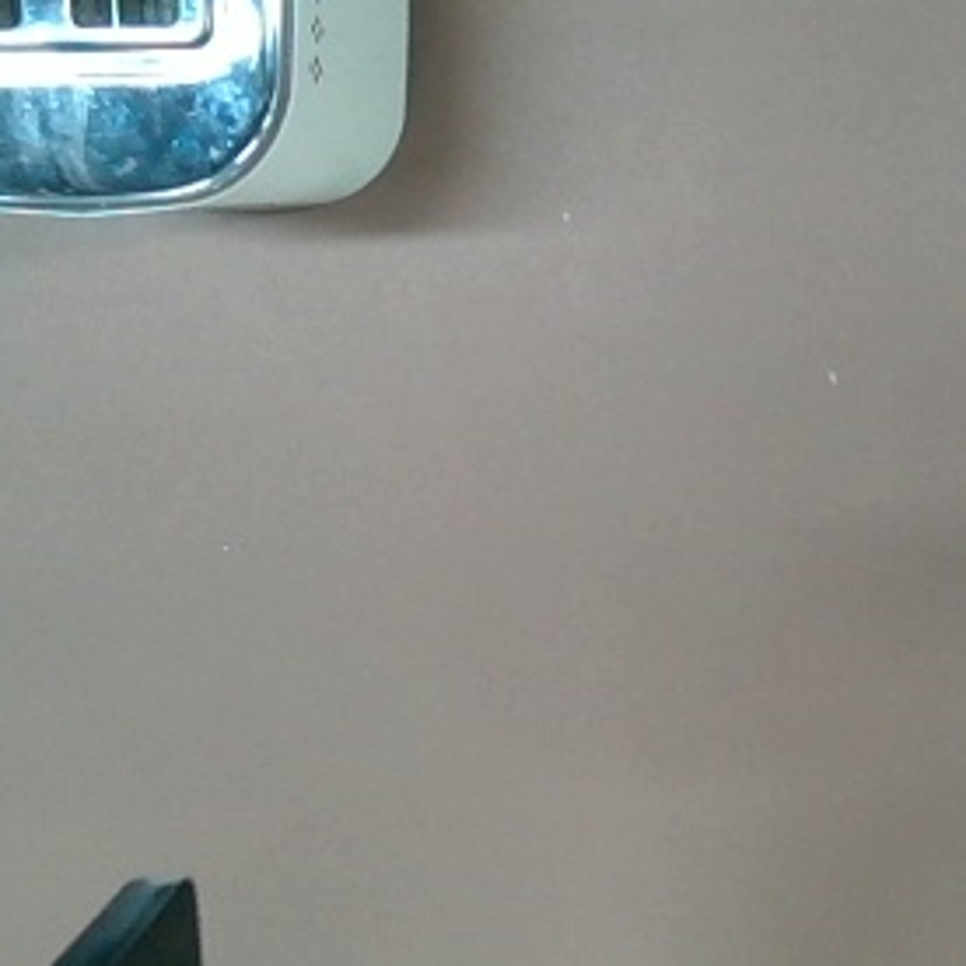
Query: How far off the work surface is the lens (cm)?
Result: approx. 61.6 cm
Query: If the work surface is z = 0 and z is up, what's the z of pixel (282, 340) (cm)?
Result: approx. 0.0 cm
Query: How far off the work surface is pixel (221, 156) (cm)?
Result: approx. 17.6 cm
